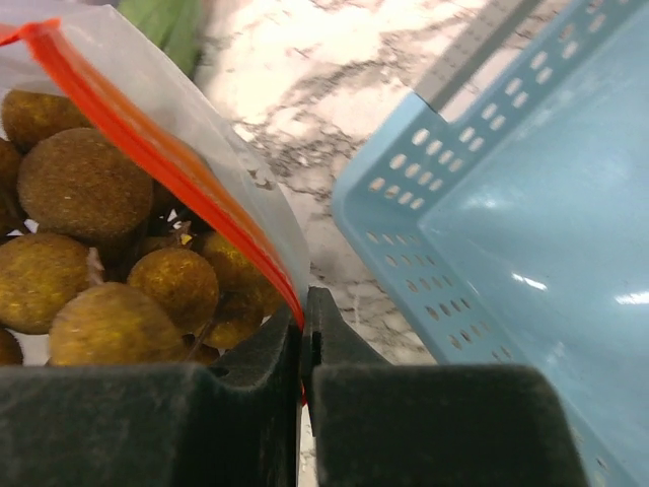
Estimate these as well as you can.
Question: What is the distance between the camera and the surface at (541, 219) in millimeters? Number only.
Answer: 210

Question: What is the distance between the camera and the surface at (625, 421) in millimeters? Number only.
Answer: 185

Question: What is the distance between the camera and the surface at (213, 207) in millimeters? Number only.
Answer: 100

